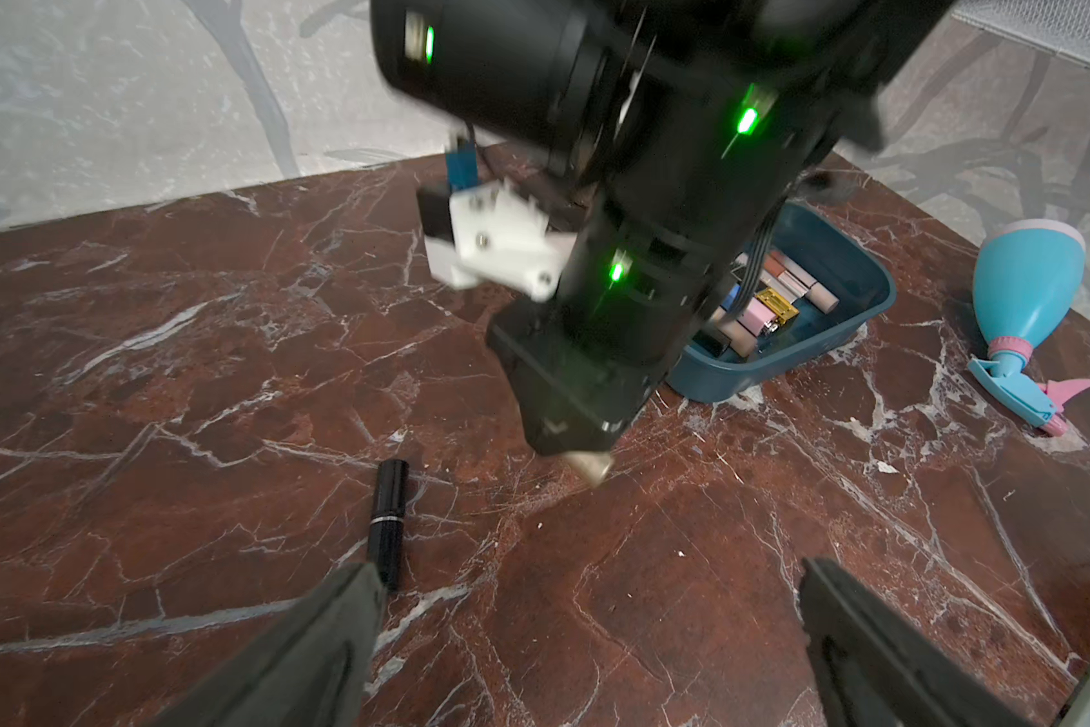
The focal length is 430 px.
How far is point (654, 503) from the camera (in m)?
0.315
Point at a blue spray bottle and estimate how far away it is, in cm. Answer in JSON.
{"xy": [1029, 263], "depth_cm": 44.1}
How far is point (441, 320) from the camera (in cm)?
39.9
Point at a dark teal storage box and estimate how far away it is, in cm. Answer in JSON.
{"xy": [707, 378], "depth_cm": 33.3}
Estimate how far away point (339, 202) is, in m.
0.484
